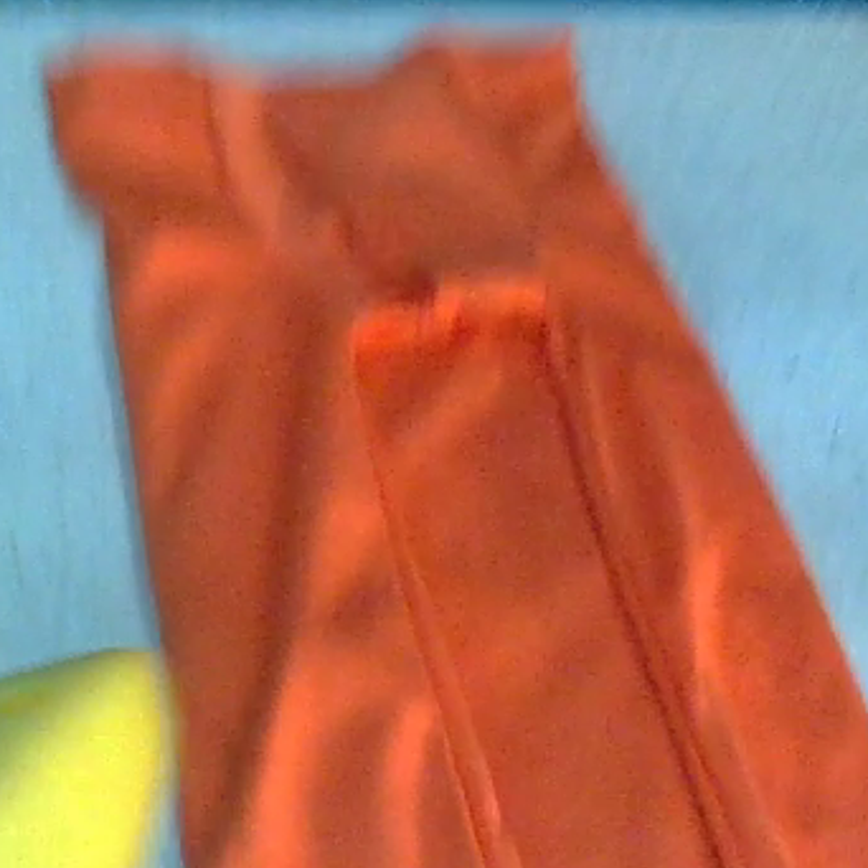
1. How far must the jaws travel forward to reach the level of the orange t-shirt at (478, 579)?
9.1in.
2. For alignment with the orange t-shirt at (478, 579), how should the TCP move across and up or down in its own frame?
Left 0.9in, then down 7.1in.
